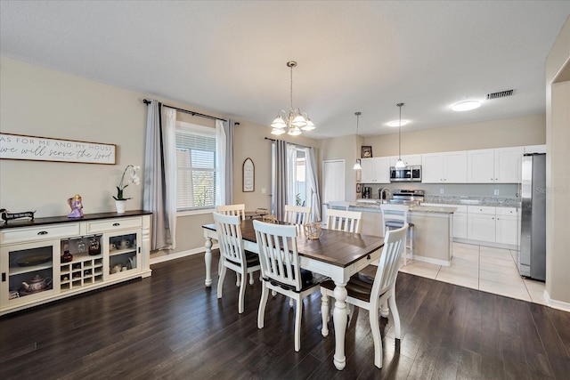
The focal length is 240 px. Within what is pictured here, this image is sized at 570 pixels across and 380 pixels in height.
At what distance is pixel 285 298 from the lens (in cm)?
273

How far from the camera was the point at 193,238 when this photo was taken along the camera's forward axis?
171 inches

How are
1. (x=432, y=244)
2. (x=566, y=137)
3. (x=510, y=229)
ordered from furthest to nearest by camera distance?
(x=510, y=229) > (x=432, y=244) > (x=566, y=137)

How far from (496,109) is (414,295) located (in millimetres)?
4018

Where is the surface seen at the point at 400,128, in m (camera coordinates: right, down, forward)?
(2.92, -1.55, 6.01)

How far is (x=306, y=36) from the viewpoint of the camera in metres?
2.25

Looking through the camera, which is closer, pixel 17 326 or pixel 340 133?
pixel 17 326

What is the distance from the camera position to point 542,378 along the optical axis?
5.29 ft

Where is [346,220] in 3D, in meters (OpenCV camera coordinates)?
(0.72, 0.35, 2.77)

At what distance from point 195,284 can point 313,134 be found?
487cm

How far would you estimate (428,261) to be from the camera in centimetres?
387

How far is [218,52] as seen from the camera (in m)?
2.54

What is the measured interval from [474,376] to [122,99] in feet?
16.0

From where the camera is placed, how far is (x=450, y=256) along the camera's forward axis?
376 centimetres

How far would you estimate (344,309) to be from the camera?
5.63ft

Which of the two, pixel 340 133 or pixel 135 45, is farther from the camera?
pixel 340 133

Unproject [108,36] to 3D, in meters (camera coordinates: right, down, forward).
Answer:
(-1.68, -1.46, 2.26)

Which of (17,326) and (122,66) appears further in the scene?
(122,66)

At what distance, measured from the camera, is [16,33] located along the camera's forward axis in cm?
224

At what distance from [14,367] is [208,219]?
2.96m

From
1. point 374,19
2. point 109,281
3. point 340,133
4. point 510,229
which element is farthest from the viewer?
point 340,133

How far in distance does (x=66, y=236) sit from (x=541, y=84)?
251 inches

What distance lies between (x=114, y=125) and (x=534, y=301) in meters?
5.69
